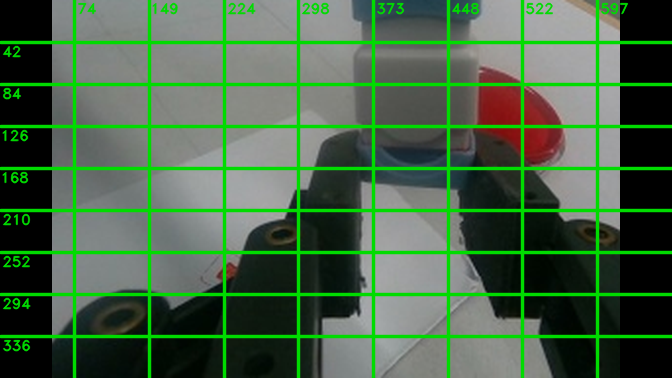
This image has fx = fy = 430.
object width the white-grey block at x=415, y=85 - 2.3 cm.
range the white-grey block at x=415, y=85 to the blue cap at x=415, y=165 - 1.8 cm.
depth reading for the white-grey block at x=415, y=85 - 8.0 cm.
